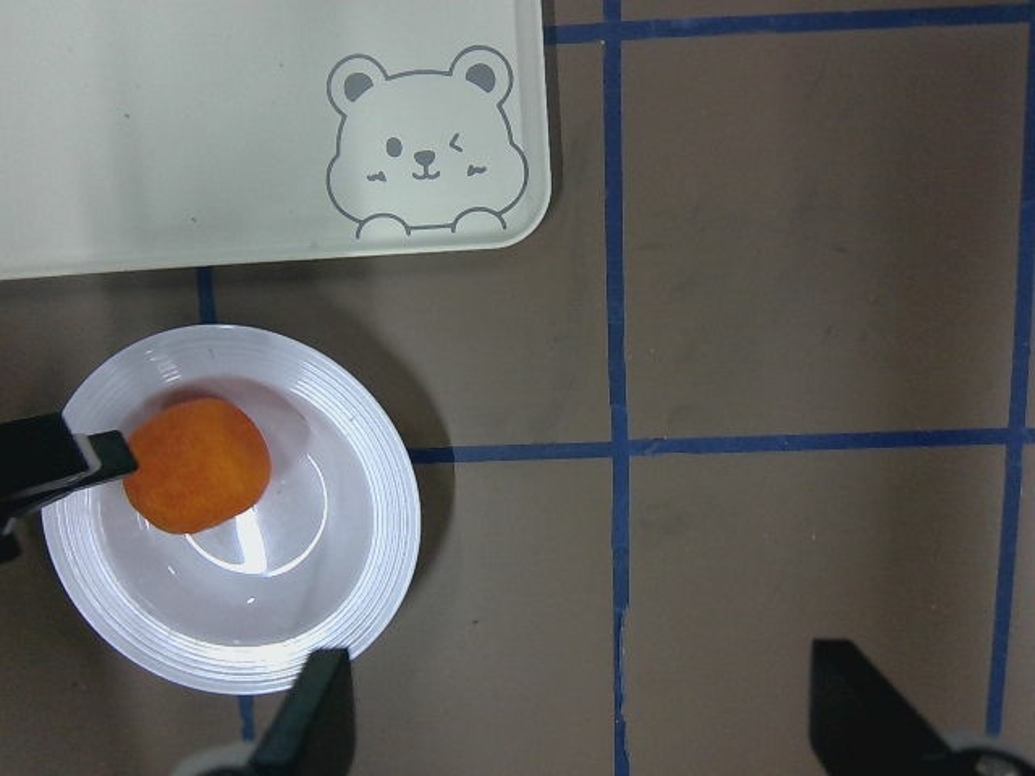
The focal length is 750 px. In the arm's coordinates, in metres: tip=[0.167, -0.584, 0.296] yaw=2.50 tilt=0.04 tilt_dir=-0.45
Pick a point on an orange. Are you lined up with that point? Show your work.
Orange: pixel (202, 453)
Going straight down, the gripper lands at: (560, 434)
Offset right in the image ≈ -0.192 m
Offset up in the image ≈ 0.003 m
Image right, in the arm's axes = (cos(yaw), sin(yaw)) = (cos(2.50), sin(2.50)) = (-0.801, 0.598)
Image up, in the arm's axes = (-sin(yaw), cos(yaw)) = (-0.598, -0.801)
Move = offset right × image right + offset up × image up = -0.192 × (-0.801, 0.598) + 0.003 × (-0.598, -0.801) = (0.152, -0.117) m
Goal = tip + move = (0.167, -0.584) + (0.152, -0.117) = (0.319, -0.701) m
Distance to move = √(0.152² + (-0.117)²) = 0.192 m
Lined up (within 0.02 m)? 0.192 ≥ 0.02, so no
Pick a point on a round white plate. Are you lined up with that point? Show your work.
Round white plate: pixel (220, 610)
Going straight down, the gripper lands at: (560, 434)
Offset right in the image ≈ -0.212 m
Offset up in the image ≈ -0.107 m
Image right, in the arm's axes = (cos(yaw), sin(yaw)) = (cos(2.50), sin(2.50)) = (-0.801, 0.598)
Image up, in the arm's axes = (-sin(yaw), cos(yaw)) = (-0.598, -0.801)
Move = offset right × image right + offset up × image up = -0.212 × (-0.801, 0.598) + (-0.107) × (-0.598, -0.801) = (0.234, -0.041) m
Goal = tip + move = (0.167, -0.584) + (0.234, -0.041) = (0.401, -0.625) m
Distance to move = √(0.234² + (-0.041)²) = 0.238 m
Lined up (within 0.02 m)? 0.238 ≥ 0.02, so no
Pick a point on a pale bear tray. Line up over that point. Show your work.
Pale bear tray: pixel (185, 133)
Going straight down, the gripper lands at: (560, 434)
Offset right in the image ≈ -0.213 m
Offset up in the image ≈ 0.180 m
Image right, in the arm's axes = (cos(yaw), sin(yaw)) = (cos(2.50), sin(2.50)) = (-0.801, 0.598)
Image up, in the arm's axes = (-sin(yaw), cos(yaw)) = (-0.598, -0.801)
Move = offset right × image right + offset up × image up = -0.213 × (-0.801, 0.598) + 0.180 × (-0.598, -0.801) = (0.063, -0.272) m
Goal = tip + move = (0.167, -0.584) + (0.063, -0.272) = (0.230, -0.856) m
Distance to move = √(0.063² + (-0.272)²) = 0.279 m
Already lined up (within 0.02 m)? 0.279 ≥ 0.02, so no
